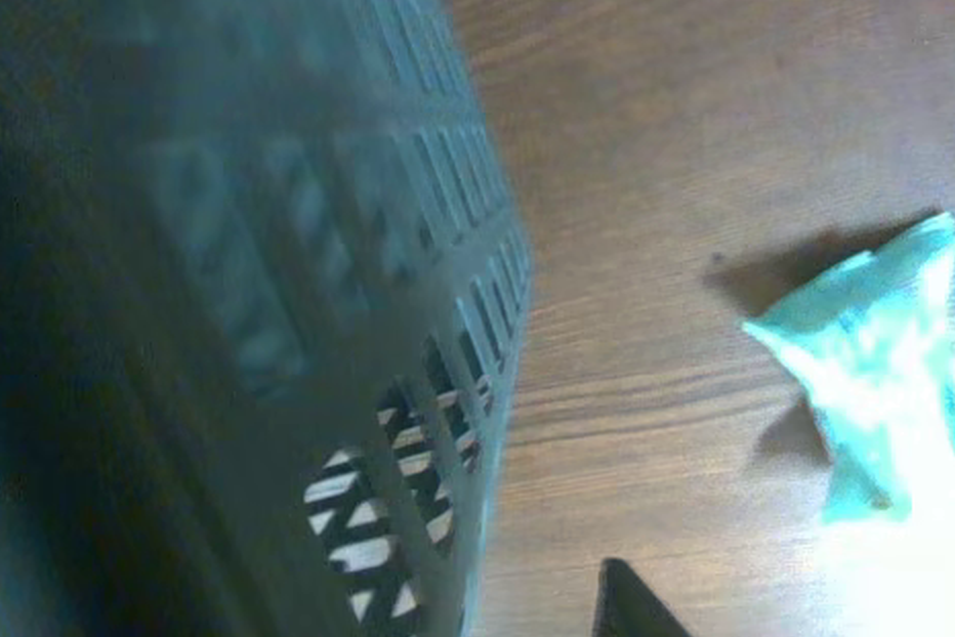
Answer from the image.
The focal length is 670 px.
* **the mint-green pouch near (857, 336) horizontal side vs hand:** Right.
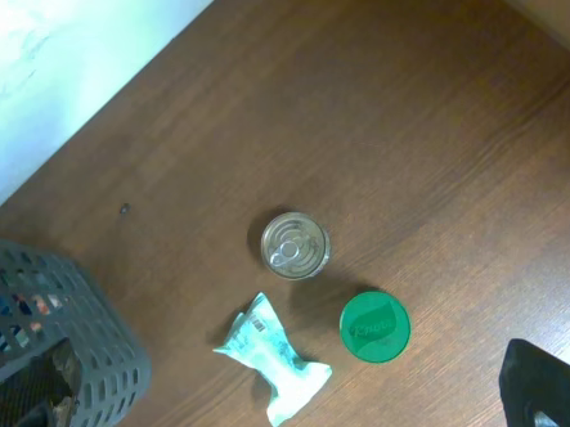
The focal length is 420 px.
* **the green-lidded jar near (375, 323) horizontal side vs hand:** Right.
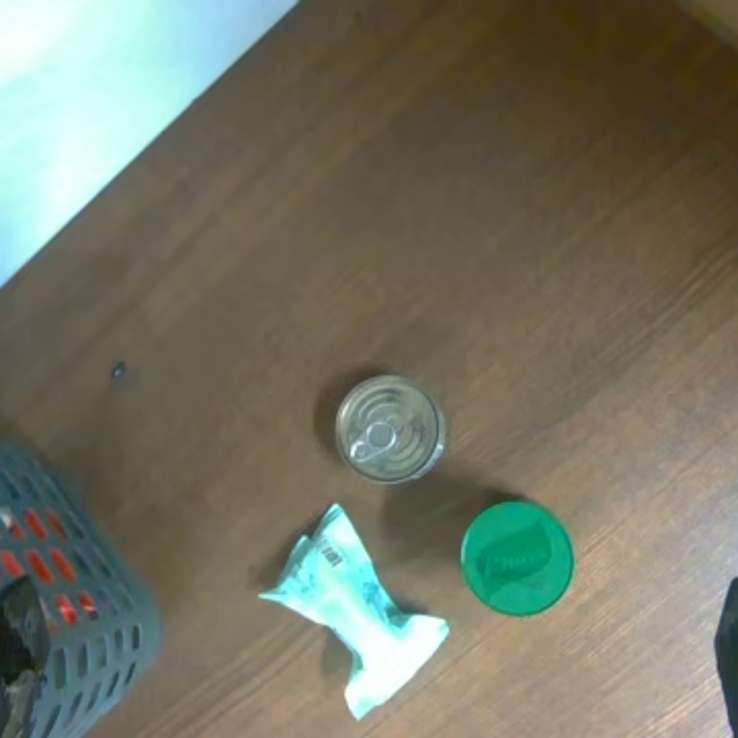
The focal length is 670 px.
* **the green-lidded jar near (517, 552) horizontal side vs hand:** Right.
